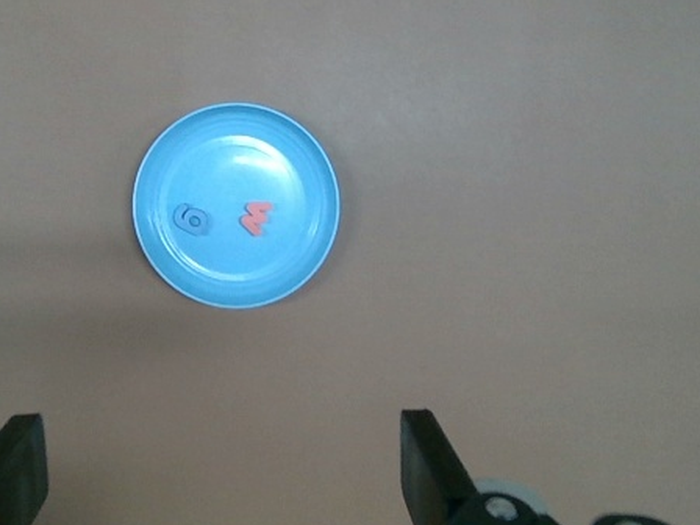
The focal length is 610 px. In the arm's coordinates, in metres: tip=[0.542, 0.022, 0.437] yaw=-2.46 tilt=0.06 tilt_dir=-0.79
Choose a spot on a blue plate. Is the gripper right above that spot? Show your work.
Blue plate: at (235, 196)
Spot straight below the gripper: (251, 233)
Gap right in the image: about -0.016 m
Gap up in the image: about 0.037 m
Image right, in the arm's axes = (cos(yaw), sin(yaw)) = (cos(-2.46), sin(-2.46)) = (-0.777, -0.630)
Image up, in the arm's axes = (-sin(yaw), cos(yaw)) = (0.630, -0.777)
Move = gap right * image right + gap up * image up = -0.016 * (-0.777, -0.630) + 0.037 * (0.630, -0.777) = (0.036, -0.019) m
New position = tip + move = (0.542, 0.022) + (0.036, -0.019) = (0.578, 0.003) m
Length of the move = sqrt(0.036^2 + (-0.019)^2) = 0.041 m
Lined up (within 0.02 m)? 0.041 >= 0.02, so no
